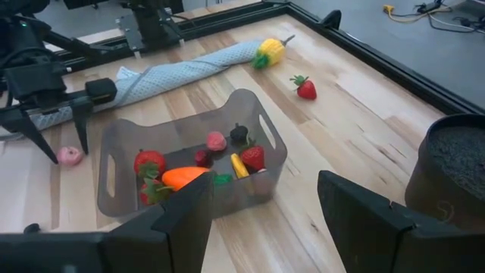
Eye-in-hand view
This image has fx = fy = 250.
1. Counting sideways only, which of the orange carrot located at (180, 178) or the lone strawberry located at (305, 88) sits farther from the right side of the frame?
the orange carrot
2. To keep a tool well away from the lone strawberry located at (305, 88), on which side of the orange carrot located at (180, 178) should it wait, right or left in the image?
left
